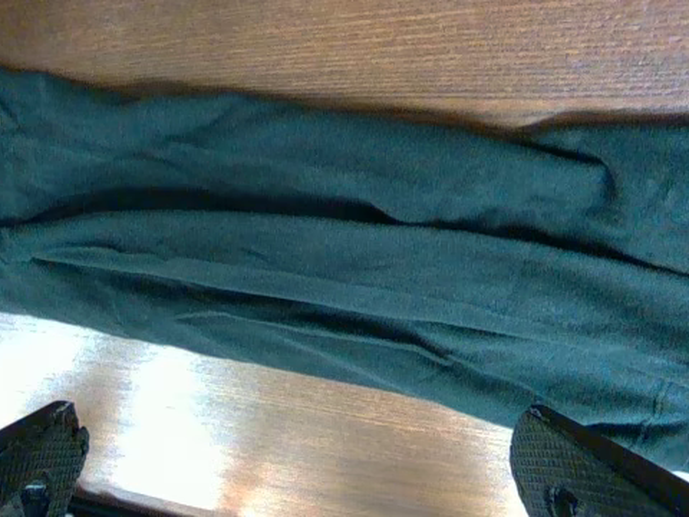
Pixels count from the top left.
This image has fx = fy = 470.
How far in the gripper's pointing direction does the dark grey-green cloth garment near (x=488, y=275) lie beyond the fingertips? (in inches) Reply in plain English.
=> Along the gripper's pointing direction, the dark grey-green cloth garment near (x=488, y=275) lies ahead of the fingertips by 5.9 in.
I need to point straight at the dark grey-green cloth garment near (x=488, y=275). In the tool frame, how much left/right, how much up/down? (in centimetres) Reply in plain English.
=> The in-plane displacement from the gripper axis to the dark grey-green cloth garment near (x=488, y=275) amounts to 10.1 cm right and 4.0 cm down.
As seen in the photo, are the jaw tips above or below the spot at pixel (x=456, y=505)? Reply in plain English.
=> The jaw tips appear above the spot at pixel (x=456, y=505) in the photo.
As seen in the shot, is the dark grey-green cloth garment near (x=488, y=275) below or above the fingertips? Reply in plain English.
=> The dark grey-green cloth garment near (x=488, y=275) appears above the fingertips in the shot.
